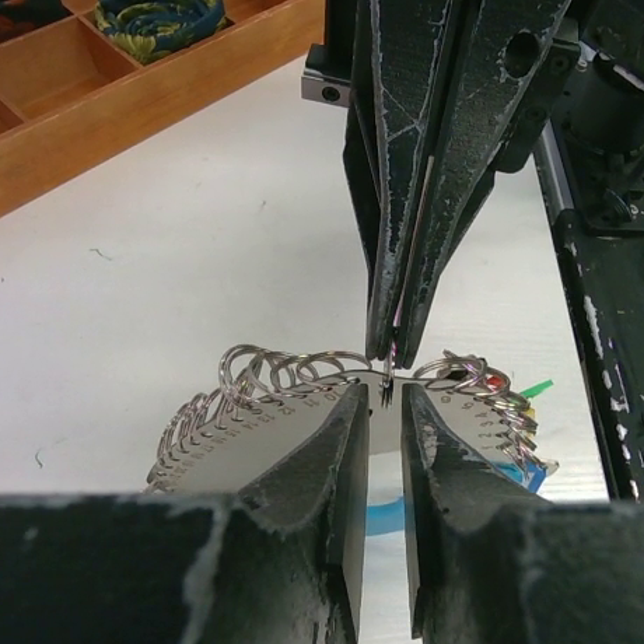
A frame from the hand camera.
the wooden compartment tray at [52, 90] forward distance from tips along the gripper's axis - 32.5 centimeters
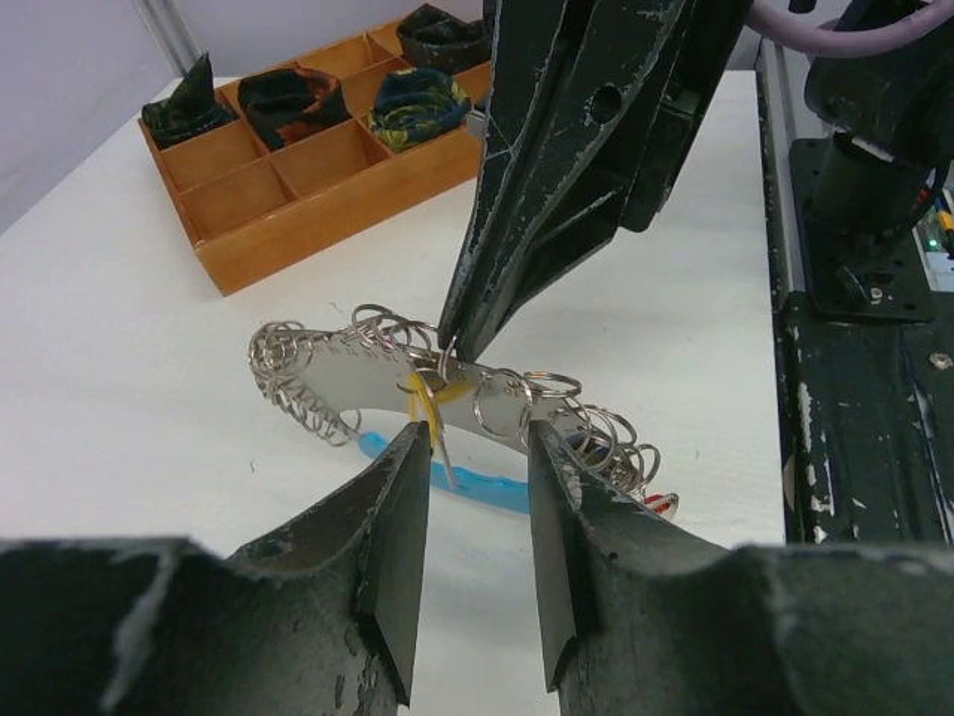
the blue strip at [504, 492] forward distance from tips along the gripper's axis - 6.3 centimeters
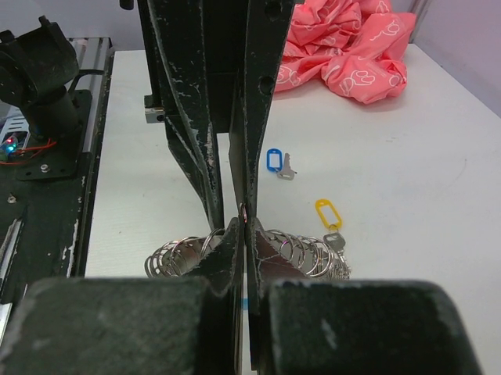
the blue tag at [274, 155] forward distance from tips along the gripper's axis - 24.0 centimeters
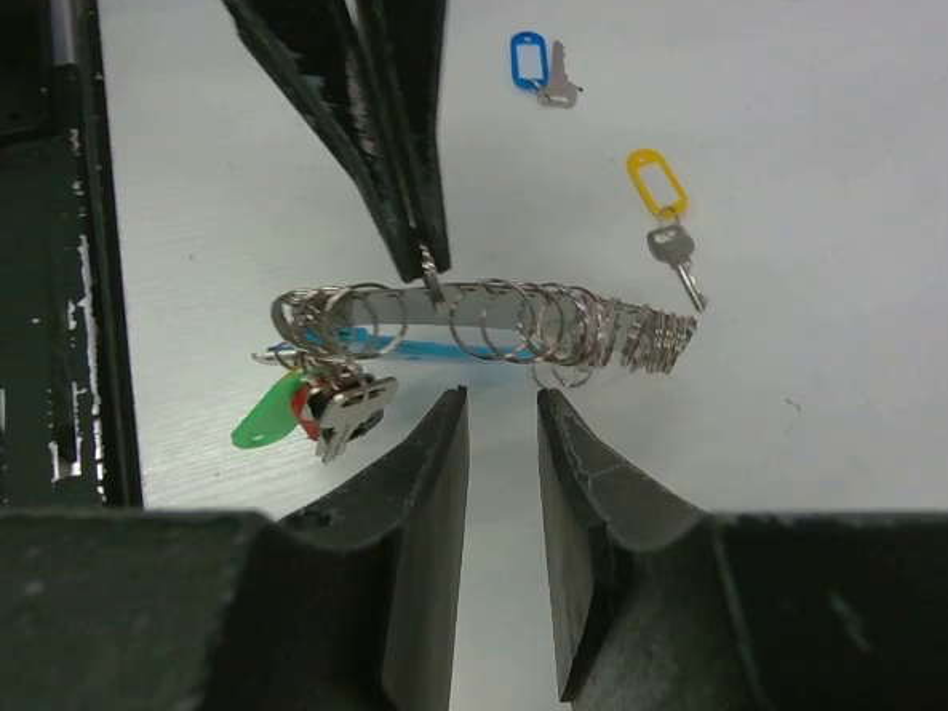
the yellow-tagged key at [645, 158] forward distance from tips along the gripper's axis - 22.5 centimeters
